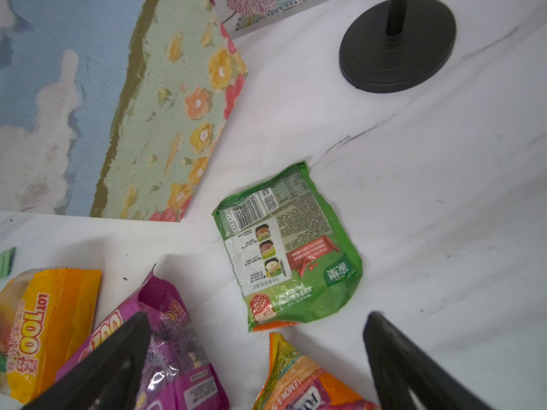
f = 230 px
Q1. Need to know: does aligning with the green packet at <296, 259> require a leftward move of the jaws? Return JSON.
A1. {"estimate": false}

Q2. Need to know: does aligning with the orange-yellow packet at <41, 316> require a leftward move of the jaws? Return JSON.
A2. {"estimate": true}

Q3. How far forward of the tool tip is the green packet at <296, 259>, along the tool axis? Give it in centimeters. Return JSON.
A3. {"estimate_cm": 10.8}

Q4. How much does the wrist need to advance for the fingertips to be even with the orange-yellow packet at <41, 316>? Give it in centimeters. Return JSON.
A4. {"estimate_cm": 12.0}

